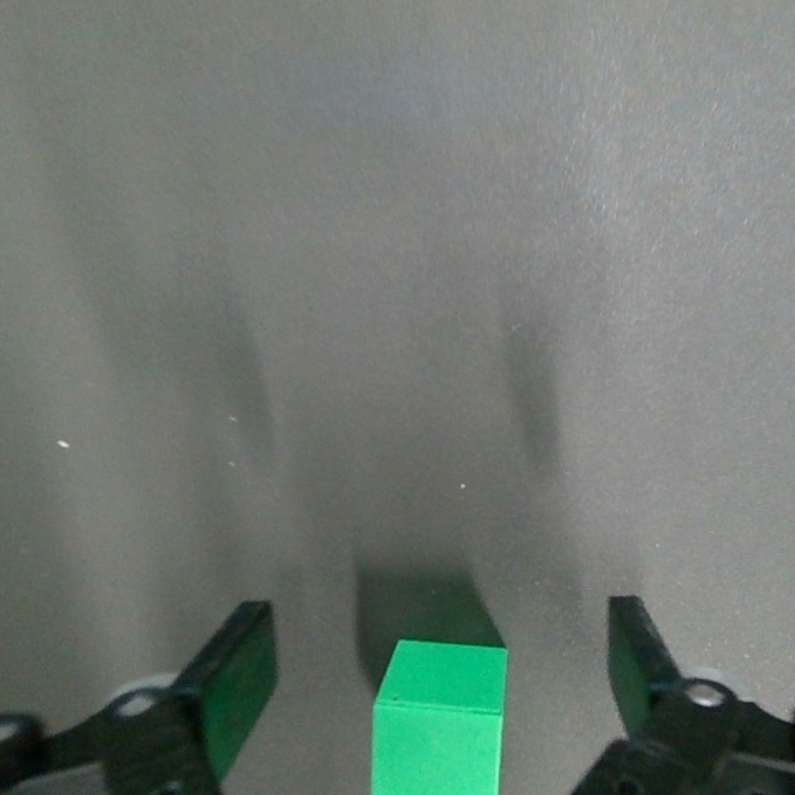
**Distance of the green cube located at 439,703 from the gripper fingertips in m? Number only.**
0.021

